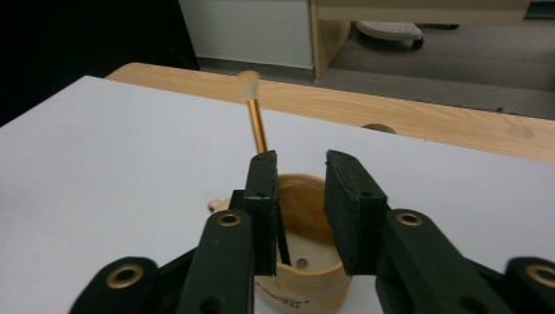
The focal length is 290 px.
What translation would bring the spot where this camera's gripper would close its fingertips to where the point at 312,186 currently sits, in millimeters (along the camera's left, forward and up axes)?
(-15, 79, -13)

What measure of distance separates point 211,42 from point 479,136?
5.066ft

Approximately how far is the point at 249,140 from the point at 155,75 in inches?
12.55

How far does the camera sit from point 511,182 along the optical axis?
0.827 ft

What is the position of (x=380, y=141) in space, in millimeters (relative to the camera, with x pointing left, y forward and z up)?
(-113, 310, 16)

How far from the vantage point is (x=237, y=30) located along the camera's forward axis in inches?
58.66

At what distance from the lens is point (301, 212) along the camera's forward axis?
0.215 metres

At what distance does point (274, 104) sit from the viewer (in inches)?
16.52

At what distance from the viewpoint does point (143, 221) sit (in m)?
0.281

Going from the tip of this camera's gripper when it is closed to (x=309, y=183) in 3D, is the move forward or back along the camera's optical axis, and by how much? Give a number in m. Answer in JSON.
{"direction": "forward", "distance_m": 0.079}

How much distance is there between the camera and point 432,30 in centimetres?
175.8

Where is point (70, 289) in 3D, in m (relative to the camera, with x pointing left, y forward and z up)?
(0.176, 0.240, -0.113)

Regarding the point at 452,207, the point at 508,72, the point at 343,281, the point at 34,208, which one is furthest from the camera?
the point at 508,72

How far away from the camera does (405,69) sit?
58.90 inches

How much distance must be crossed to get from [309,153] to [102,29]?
1226 millimetres

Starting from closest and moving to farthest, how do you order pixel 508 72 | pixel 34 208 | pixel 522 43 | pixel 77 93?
pixel 34 208, pixel 77 93, pixel 508 72, pixel 522 43

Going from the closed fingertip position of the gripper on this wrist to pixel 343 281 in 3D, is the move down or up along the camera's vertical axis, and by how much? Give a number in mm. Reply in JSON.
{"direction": "down", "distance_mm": 67}

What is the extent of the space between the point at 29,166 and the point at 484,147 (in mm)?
557

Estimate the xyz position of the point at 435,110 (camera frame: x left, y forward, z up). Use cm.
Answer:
(-20.4, 36.5, 5.9)

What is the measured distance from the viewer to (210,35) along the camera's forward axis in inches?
62.15

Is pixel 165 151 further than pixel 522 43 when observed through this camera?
No

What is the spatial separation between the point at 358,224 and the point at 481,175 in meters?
0.248

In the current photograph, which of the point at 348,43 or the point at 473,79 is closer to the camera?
the point at 473,79

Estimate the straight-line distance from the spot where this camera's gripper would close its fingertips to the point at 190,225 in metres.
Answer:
0.190

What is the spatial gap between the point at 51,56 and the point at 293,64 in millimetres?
1028

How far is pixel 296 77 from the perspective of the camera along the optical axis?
153.2cm

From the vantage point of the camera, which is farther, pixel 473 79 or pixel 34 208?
pixel 473 79
